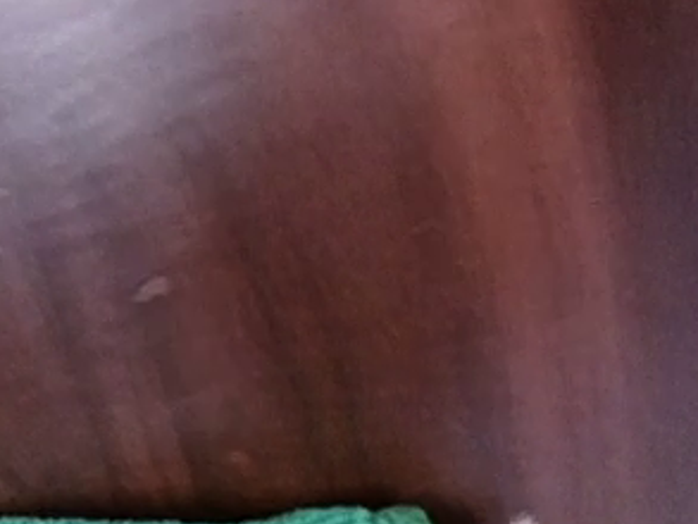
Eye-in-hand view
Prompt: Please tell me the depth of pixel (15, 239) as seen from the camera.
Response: 71 mm

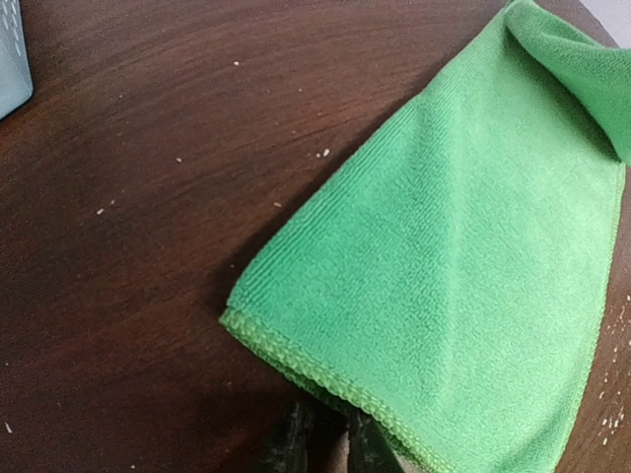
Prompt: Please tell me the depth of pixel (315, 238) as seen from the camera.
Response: 107 mm

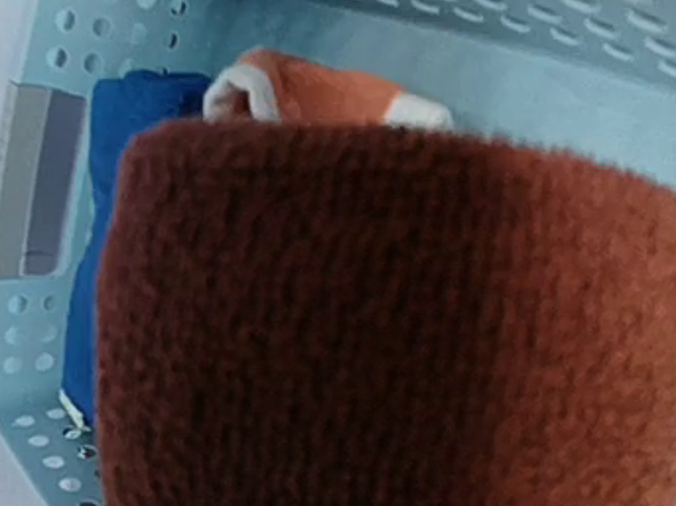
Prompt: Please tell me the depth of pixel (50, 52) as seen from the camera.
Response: 232 mm

